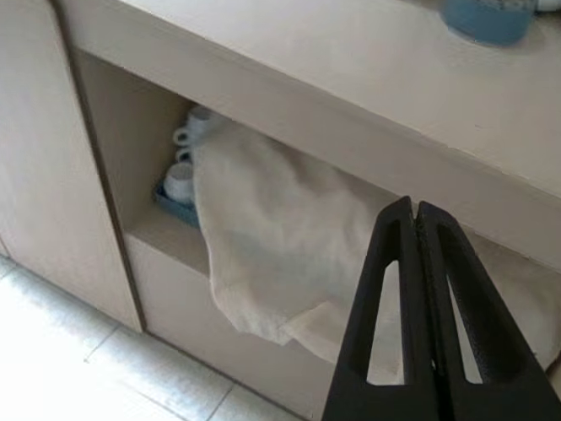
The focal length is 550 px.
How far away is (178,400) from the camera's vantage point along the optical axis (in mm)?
1249

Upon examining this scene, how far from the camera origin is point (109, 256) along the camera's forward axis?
3.766ft

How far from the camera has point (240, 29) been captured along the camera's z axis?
66.8 cm

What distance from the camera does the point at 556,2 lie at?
73.7 cm

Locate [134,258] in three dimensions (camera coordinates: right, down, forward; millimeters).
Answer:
(-278, 95, 1139)

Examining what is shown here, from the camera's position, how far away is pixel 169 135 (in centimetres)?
108.9

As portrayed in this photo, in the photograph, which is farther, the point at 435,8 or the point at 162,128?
the point at 162,128

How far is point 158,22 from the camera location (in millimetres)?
674

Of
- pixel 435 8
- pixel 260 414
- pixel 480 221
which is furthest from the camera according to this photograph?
pixel 260 414

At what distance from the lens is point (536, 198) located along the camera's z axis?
525 mm

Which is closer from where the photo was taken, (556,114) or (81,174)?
(556,114)

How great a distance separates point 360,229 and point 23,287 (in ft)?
3.088

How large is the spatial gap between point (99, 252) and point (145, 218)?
0.134 m

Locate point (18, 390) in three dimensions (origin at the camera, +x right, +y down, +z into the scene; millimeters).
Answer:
(-552, 388, 1267)

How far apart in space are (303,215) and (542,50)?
0.440 metres

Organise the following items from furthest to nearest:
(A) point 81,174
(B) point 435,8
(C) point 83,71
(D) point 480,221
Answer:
(A) point 81,174
(C) point 83,71
(B) point 435,8
(D) point 480,221

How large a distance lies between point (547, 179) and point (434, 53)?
0.228 m

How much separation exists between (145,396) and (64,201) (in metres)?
0.464

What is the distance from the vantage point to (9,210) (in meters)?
1.270

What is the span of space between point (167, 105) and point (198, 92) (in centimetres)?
35.2

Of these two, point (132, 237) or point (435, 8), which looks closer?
point (435, 8)

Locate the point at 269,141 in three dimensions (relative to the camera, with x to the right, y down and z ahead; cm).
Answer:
(-1.3, -11.8, 96.4)

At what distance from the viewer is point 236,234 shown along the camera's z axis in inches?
39.47
